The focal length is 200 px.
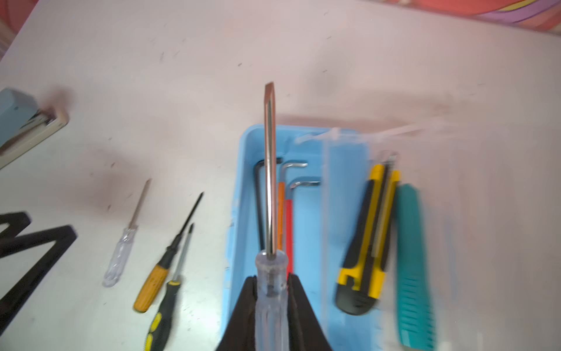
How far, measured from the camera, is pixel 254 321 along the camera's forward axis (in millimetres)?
64

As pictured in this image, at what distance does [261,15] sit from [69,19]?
390 millimetres

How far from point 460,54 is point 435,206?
26.1 cm

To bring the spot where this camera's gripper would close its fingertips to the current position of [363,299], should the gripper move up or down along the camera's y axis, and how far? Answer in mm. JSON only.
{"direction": "down", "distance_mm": 58}

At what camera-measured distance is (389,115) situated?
0.321 m

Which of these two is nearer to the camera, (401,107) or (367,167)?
(367,167)

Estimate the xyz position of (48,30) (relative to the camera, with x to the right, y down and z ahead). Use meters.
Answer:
(-0.444, -0.272, 0.393)

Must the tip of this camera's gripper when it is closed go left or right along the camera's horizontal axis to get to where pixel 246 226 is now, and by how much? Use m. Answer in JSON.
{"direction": "left", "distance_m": 0.033}

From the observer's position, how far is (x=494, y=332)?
0.816 feet

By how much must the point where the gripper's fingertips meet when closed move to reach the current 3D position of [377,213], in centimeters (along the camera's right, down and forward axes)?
(11.3, -1.3, 10.7)

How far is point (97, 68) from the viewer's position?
1.202 feet

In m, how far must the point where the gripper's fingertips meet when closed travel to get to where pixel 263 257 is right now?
0.012

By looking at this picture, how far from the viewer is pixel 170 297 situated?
10.38 inches

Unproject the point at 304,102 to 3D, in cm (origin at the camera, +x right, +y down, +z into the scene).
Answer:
(6.0, -11.4, 33.2)

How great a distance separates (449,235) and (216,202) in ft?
1.112

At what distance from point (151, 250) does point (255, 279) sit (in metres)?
0.274

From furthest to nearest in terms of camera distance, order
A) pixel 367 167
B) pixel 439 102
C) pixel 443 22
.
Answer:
pixel 443 22 > pixel 439 102 > pixel 367 167

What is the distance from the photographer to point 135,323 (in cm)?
27.0

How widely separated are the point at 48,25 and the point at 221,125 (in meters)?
0.426

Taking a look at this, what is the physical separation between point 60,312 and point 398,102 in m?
0.592

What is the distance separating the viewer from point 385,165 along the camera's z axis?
215mm

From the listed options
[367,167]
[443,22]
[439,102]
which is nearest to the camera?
[367,167]

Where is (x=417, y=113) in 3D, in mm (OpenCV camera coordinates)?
(243, -93, 320)

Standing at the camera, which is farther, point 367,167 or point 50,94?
point 50,94

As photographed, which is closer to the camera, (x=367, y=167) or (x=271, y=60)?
(x=367, y=167)

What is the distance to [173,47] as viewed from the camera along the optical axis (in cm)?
37.0

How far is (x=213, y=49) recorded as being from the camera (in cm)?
36.5
